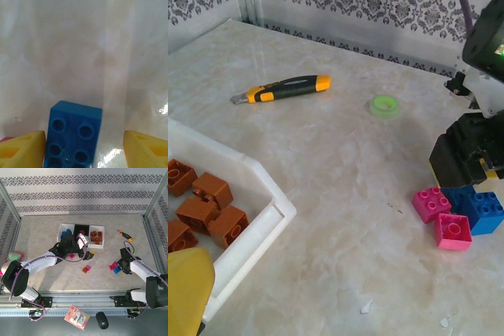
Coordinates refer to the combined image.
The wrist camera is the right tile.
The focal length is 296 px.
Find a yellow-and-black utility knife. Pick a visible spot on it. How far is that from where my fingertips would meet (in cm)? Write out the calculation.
Where the fingertips would meet: pixel (359, 266), depth ≈ 9.4 cm
Yellow-and-black utility knife: pixel (283, 88), depth ≈ 45.9 cm
Ahead = object depth - fingertip depth = 45.9 - 9.4 = 36.5 cm
Right of the fingertips ≈ -11.5 cm
Down from the fingertips ≈ -14.3 cm
Distance = sqrt(ahead^2 + right^2 + down^2) = sqrt(36.5^2 + (-11.5)^2 + (-14.3)^2) = 40.9 cm
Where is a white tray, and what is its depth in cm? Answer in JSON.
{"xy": [265, 201], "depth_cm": 30.2}
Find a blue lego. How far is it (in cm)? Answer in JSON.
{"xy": [482, 210], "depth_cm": 30.3}
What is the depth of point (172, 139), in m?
0.317
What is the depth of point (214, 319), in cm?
25.5
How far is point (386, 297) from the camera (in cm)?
27.9
